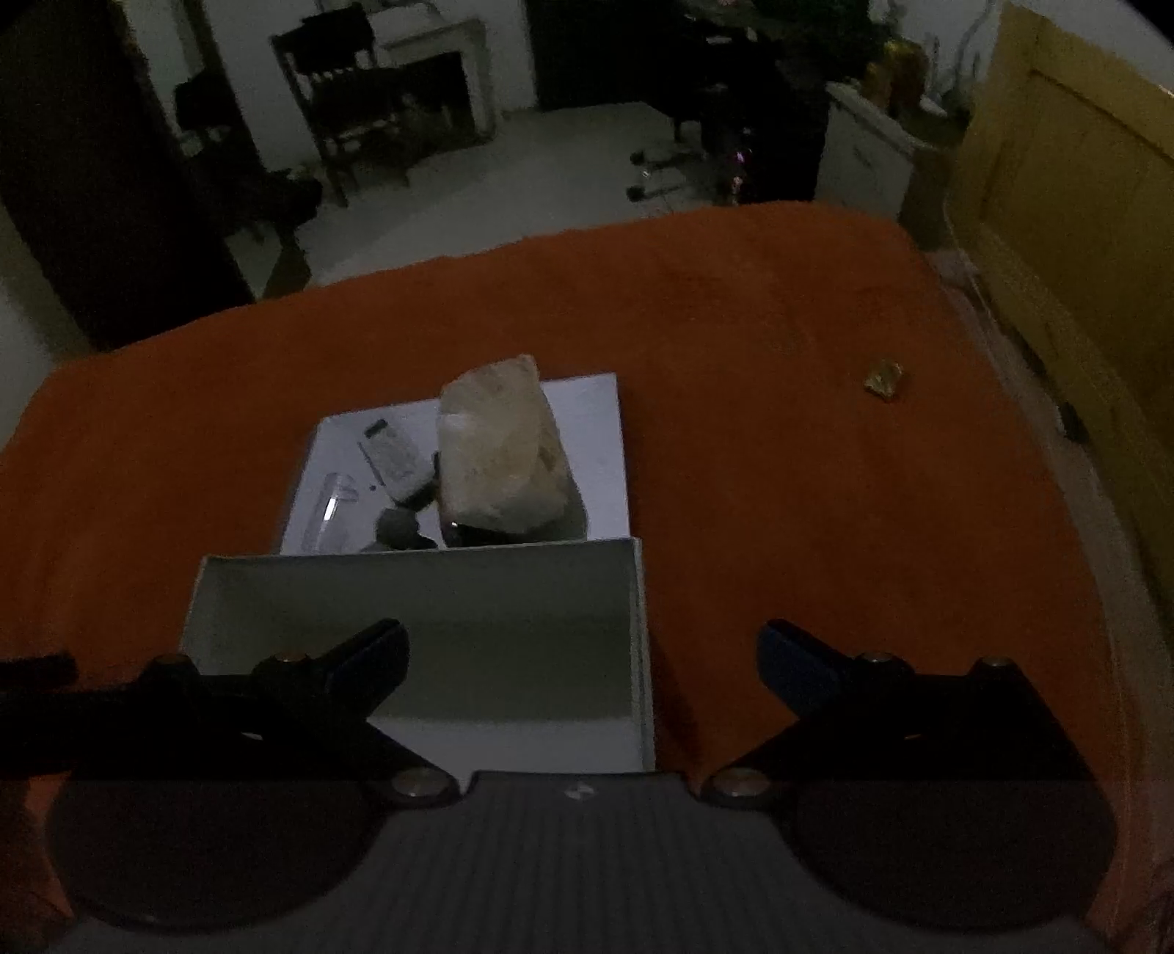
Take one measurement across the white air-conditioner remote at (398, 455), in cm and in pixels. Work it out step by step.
Actual size ≈ 5.6 cm
Opposite edges: (375, 472), (416, 444)
Size in pixels = √((416 − 375)² + (472 − 444)²) = 50 px
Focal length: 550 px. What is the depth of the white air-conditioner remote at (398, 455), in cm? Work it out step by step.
Distance from the camera = focal length × actual size ÷ size in pixels = 550 × 5.6 ÷ 50 = 61.6 cm
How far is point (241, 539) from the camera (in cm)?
56.9
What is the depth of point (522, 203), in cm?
206.4
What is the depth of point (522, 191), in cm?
213.5
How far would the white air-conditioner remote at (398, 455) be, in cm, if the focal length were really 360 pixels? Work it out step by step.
Distance from the camera = focal length × actual size ÷ size in pixels = 360 × 5.6 ÷ 50 = 40.3 cm
